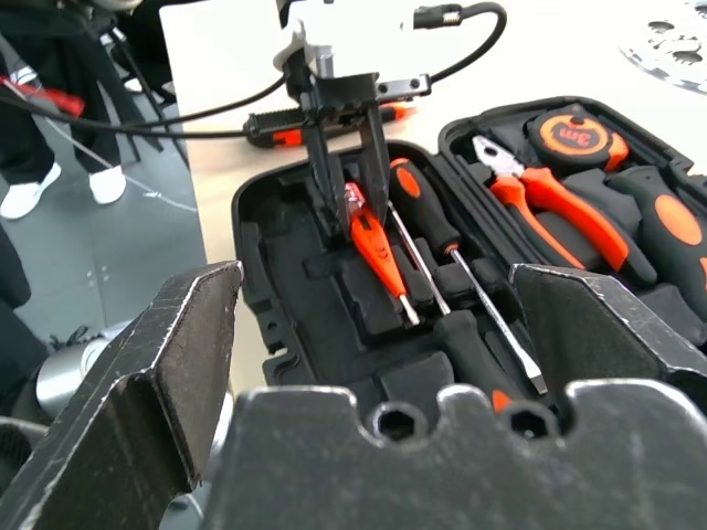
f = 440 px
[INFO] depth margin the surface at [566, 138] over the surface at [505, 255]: 6 cm
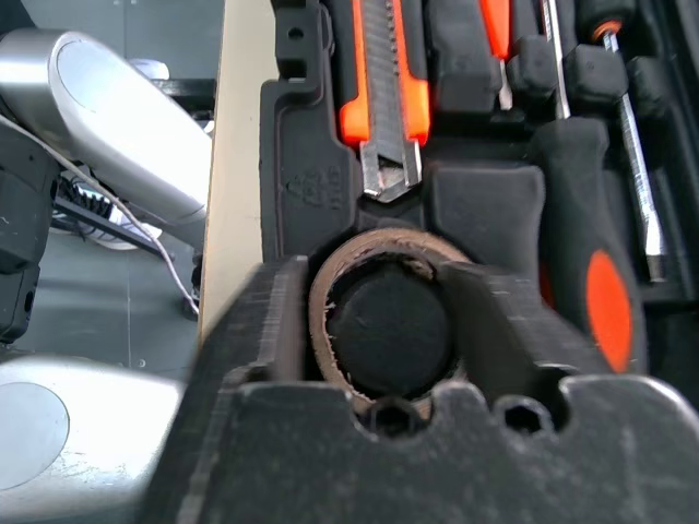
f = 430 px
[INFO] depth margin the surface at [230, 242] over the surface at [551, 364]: 7 cm
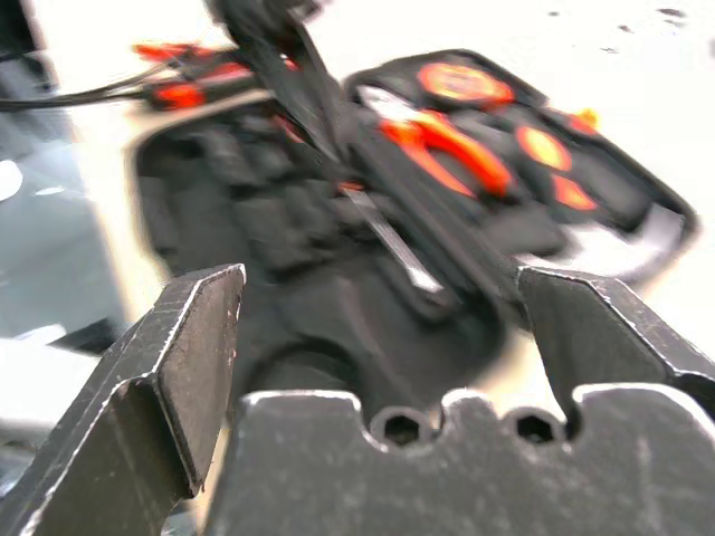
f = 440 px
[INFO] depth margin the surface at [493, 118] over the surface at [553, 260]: 7 cm
